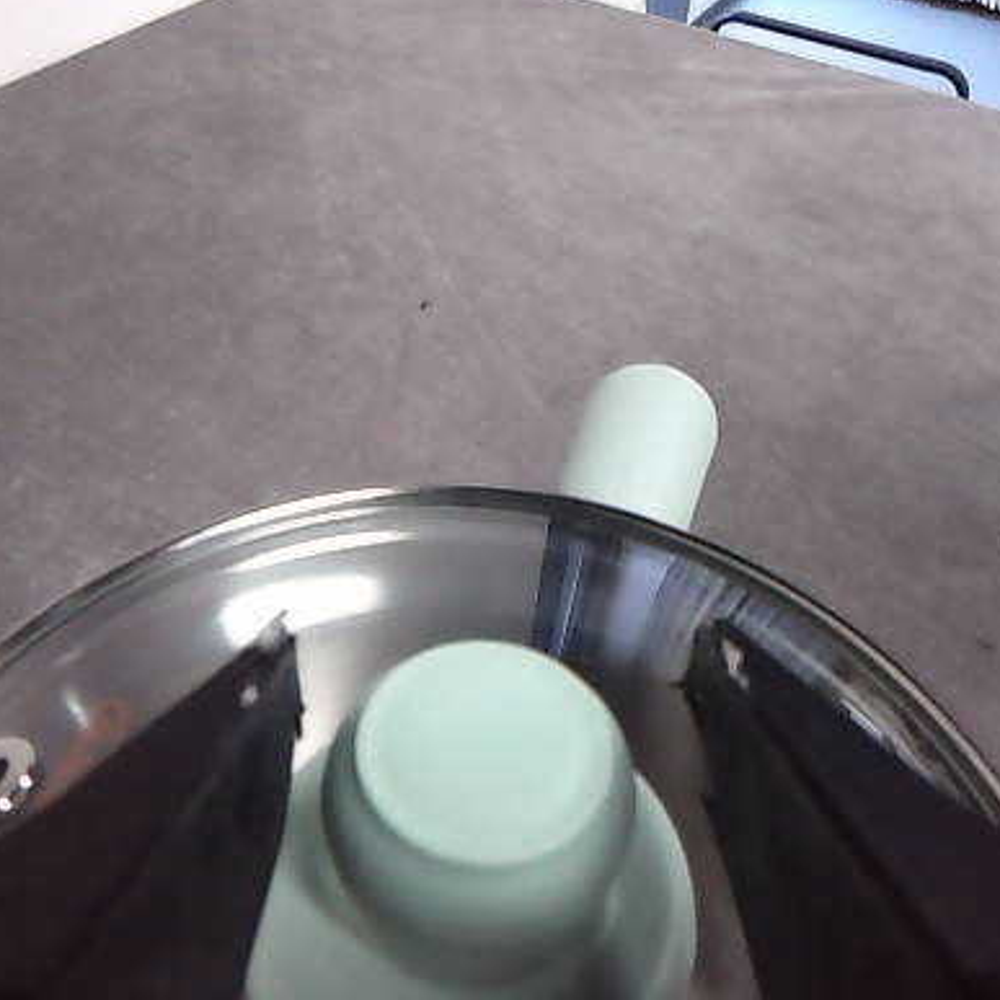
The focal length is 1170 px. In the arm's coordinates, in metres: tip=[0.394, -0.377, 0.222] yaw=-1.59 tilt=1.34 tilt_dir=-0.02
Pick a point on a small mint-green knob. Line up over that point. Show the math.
Small mint-green knob: pixel (487, 781)
Going straight down, the gripper lands at: (509, 663)
Offset right in the image ≈ -0.003 m
Offset up in the image ≈ -0.014 m
Image right, in the arm's axes = (cos(yaw), sin(yaw)) = (cos(-1.59), sin(-1.59)) = (-0.019, -1.000)
Image up, in the arm's axes = (-sin(yaw), cos(yaw)) = (1.000, -0.019)
Move = offset right × image right + offset up × image up = -0.003 × (-0.019, -1.000) + (-0.014) × (1.000, -0.019) = (-0.014, 0.003) m
Goal = tip + move = (0.394, -0.377) + (-0.014, 0.003) = (0.380, -0.374) m
Distance to move = √((-0.014)² + 0.003²) = 0.014 m
Lined up already (within 0.02 m)? 0.014 < 0.02, so yes
